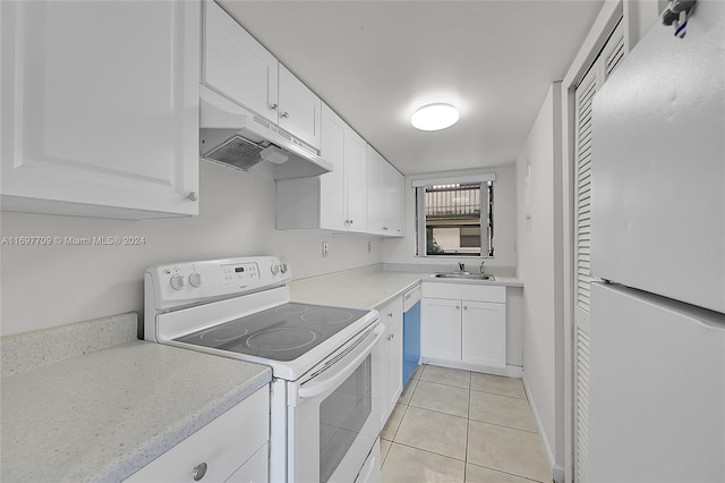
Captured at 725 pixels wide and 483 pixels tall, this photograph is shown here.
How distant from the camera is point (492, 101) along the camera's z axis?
183 cm

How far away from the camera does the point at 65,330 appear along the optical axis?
2.90ft

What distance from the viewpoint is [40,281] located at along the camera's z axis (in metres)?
0.85

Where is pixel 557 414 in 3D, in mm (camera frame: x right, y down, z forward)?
(1041, 920, 1546)

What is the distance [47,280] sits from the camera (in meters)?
0.87

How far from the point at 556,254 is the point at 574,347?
475mm

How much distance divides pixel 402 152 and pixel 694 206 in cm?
261

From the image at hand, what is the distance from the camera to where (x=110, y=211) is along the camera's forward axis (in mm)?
837

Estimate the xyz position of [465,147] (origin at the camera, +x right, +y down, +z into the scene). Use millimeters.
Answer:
(956, -872, 2707)

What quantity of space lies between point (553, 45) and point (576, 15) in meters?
0.18

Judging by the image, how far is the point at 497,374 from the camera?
2797mm

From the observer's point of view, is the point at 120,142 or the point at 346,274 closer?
the point at 120,142

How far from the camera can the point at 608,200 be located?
57 cm

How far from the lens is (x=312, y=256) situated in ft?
7.25

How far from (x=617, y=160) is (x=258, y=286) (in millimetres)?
1416

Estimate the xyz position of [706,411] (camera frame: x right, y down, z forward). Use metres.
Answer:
(0.37, 0.18, 0.31)

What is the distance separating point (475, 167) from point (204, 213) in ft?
9.75

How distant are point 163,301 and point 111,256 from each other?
0.23 m

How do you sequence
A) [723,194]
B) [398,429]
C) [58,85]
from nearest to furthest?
[723,194] → [58,85] → [398,429]

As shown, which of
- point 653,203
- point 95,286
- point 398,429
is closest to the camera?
point 653,203

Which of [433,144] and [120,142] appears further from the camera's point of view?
[433,144]

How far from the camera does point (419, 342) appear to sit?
2.92 m

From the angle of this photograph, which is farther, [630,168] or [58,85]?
[58,85]
